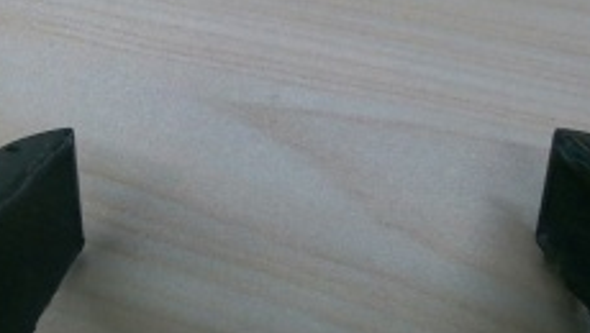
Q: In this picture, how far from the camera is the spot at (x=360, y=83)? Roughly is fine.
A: The spot at (x=360, y=83) has a depth from the camera of 12 cm.
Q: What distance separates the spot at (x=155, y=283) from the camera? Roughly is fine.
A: From the viewpoint of this photo, the spot at (x=155, y=283) is 10 cm away.
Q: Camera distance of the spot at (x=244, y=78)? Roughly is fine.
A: The spot at (x=244, y=78) sits 12 cm from the camera.
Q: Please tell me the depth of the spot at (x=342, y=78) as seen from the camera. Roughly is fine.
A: The spot at (x=342, y=78) is at a depth of 12 cm.
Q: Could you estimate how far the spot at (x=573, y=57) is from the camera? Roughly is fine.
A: The spot at (x=573, y=57) lies at roughly 12 cm from the camera.
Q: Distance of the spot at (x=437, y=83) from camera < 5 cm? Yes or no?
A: no
